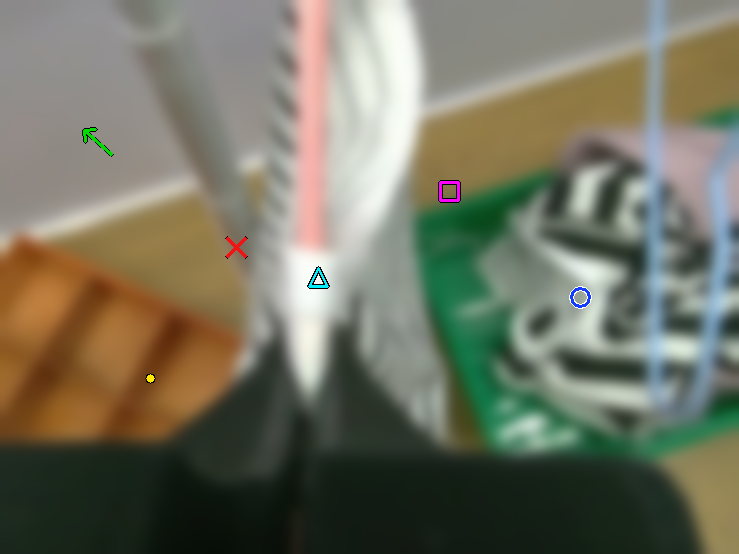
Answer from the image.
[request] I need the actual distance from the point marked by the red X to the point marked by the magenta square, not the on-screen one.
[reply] 29.0 cm
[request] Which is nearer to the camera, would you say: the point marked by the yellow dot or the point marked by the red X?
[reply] the point marked by the red X
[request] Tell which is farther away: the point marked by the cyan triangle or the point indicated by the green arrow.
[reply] the point indicated by the green arrow
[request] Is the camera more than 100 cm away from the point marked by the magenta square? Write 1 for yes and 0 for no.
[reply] 0
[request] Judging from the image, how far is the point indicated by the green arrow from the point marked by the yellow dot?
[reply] 22.2 cm
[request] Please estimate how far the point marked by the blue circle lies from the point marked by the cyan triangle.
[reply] 41.7 cm
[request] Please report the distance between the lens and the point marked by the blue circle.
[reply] 48.6 cm
